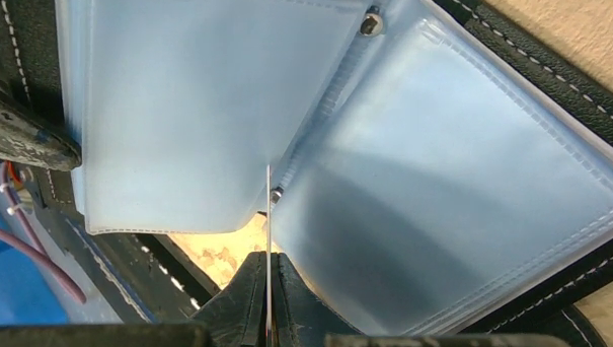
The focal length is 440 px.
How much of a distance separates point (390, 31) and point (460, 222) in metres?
0.051

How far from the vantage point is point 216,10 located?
9.2cm

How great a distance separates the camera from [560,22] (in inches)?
3.52

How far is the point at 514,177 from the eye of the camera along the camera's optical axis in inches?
4.07

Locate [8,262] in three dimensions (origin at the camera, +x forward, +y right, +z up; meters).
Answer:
(0.519, -0.374, -0.111)

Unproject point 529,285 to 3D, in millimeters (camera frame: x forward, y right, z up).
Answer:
(107, 53, -27)

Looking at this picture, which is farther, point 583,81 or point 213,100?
point 213,100

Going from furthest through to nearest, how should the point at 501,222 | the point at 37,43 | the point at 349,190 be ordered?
the point at 349,190 → the point at 501,222 → the point at 37,43

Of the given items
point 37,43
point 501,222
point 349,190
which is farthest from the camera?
point 349,190

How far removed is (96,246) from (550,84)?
32.9 centimetres

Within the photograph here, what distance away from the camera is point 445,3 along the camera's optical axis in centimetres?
10.0

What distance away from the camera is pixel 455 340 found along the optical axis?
3.4 centimetres

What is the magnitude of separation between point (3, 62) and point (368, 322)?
4.94 inches

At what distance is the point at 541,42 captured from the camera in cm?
9.3

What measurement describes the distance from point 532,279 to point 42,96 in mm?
119

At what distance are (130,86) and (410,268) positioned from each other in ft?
0.296

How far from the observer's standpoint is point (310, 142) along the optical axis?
0.467 ft

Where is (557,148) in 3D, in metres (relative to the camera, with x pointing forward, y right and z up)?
(0.095, 0.052, 0.005)

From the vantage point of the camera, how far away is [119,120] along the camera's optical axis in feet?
0.338

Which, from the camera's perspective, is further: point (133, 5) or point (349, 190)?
point (349, 190)

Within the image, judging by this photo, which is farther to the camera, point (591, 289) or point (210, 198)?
point (210, 198)

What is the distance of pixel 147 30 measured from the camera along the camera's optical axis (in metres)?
0.089

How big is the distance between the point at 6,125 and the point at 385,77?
90 mm
